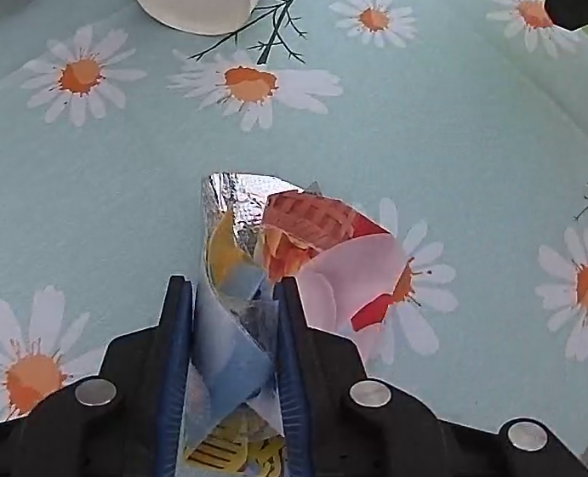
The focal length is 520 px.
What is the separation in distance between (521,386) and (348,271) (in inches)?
3.69

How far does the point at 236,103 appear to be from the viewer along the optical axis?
0.702 feet

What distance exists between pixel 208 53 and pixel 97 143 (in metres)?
0.065

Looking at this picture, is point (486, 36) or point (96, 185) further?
point (486, 36)

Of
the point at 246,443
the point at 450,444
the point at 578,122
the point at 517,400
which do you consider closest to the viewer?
the point at 450,444

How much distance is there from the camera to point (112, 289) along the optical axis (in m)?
0.181

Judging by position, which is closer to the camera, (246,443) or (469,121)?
(246,443)

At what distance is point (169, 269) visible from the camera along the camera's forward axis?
18.6cm

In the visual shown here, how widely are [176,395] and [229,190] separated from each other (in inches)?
2.76

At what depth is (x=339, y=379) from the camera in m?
0.089

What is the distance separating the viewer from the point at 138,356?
0.091 m

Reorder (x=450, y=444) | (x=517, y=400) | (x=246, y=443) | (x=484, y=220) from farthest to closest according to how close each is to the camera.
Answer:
(x=484, y=220) → (x=517, y=400) → (x=246, y=443) → (x=450, y=444)

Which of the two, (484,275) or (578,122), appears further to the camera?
(578,122)

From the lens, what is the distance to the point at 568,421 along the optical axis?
18.2 cm

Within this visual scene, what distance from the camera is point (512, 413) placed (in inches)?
7.13

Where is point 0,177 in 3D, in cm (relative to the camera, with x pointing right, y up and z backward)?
(-12.0, 2.2, -19.0)

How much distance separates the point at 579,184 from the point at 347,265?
140mm

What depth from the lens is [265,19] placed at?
0.761 ft

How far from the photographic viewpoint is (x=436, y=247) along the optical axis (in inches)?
7.94

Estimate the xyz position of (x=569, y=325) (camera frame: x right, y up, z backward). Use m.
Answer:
(0.115, -0.039, -0.196)

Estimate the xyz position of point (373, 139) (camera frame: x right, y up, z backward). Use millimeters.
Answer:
(34, 41, -215)

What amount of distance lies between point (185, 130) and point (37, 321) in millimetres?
96

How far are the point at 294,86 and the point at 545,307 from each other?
14.3cm
